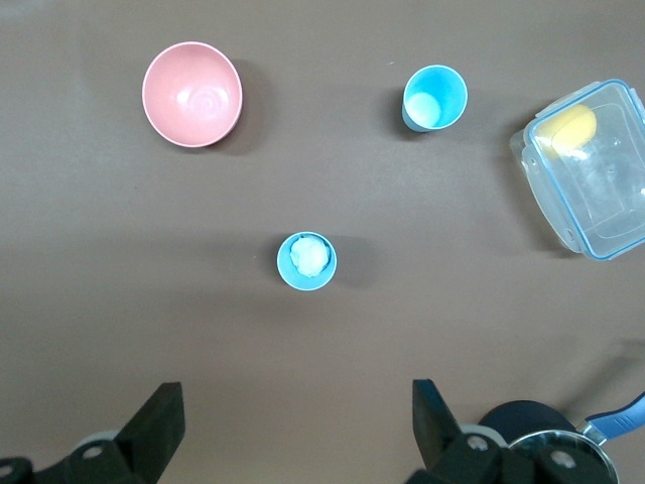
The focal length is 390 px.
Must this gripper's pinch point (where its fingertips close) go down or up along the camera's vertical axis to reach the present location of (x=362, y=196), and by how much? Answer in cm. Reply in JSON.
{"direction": "up", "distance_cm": 12.9}

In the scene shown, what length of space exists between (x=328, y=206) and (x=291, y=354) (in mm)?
233

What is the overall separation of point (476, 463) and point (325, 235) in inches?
19.17

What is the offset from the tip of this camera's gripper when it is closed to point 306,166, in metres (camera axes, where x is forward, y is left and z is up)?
(0.402, 0.015, 0.171)

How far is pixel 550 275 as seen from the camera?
1.866ft

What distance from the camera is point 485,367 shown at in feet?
1.93

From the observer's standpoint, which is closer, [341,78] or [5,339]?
[341,78]

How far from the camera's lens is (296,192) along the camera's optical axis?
57.1 centimetres

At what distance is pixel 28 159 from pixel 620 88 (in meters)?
0.81

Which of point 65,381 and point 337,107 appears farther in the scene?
point 65,381

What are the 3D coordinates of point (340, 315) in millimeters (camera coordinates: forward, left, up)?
(589, -23, -108)

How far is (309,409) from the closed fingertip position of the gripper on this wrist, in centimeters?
48.7

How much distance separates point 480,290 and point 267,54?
460 millimetres

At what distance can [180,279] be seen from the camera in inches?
23.31

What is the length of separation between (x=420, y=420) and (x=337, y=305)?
0.45 meters

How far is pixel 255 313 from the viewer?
1.947 feet

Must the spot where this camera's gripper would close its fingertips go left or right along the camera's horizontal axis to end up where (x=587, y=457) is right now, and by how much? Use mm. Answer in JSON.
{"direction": "right", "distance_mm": 75}

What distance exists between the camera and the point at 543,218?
56.0cm

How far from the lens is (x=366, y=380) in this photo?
599 millimetres

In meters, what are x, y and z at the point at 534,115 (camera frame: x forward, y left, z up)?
(0.545, -0.295, 0.180)

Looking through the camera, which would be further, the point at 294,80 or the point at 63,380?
the point at 63,380

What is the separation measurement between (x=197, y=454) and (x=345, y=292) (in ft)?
1.18

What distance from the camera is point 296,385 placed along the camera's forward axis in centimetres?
60.4

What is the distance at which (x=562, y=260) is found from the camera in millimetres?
565

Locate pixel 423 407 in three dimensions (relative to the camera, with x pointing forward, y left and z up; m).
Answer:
(0.131, -0.033, -0.055)
